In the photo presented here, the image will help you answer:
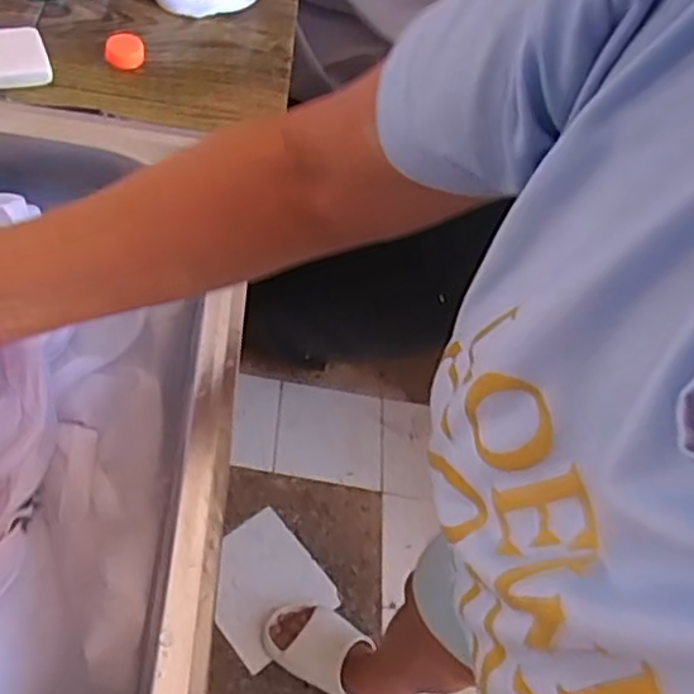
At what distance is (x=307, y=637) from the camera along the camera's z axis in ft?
3.759

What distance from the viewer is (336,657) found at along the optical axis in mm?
1132

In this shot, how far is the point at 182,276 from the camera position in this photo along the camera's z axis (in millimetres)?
380

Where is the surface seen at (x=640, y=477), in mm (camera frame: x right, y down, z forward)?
(69, 32, 202)

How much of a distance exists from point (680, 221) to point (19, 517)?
0.340 meters

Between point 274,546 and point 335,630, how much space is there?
0.565 ft

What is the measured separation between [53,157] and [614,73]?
449 millimetres

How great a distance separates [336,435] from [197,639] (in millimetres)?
1062

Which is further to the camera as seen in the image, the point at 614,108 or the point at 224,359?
the point at 224,359

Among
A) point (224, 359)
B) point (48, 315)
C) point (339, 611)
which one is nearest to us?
point (48, 315)

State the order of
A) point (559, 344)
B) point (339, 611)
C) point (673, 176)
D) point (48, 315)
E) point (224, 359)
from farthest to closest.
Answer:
point (339, 611) > point (224, 359) > point (48, 315) > point (559, 344) > point (673, 176)

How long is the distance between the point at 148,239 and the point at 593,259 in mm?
218

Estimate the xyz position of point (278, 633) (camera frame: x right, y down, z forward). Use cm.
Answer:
(-11.3, 44.4, 115.1)

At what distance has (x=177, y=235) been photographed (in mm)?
363

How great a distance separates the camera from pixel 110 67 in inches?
22.97

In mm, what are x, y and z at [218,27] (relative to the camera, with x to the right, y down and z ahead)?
(-119, -288, 652)

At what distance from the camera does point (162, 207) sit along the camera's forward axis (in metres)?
0.360

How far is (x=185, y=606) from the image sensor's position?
1.197 ft

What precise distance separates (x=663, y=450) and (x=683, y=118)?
8.2cm

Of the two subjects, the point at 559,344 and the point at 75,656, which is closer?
the point at 559,344

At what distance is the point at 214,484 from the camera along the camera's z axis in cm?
41.3

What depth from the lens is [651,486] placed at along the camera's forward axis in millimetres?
200
